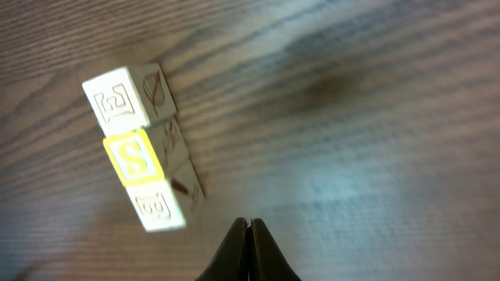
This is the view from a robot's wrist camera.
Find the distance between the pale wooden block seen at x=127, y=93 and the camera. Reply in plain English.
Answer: From the lens, the pale wooden block seen at x=127, y=93 is about 12.3 centimetres away.
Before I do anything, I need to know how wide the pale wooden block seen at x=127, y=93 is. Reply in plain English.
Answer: The span of the pale wooden block seen at x=127, y=93 from edge to edge is 4.0 centimetres.
